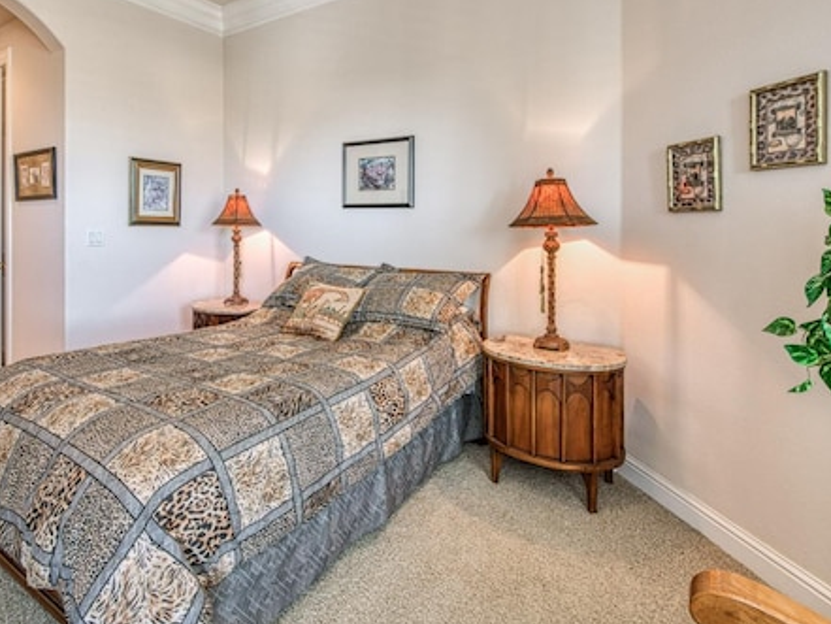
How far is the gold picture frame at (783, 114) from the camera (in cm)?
163.4
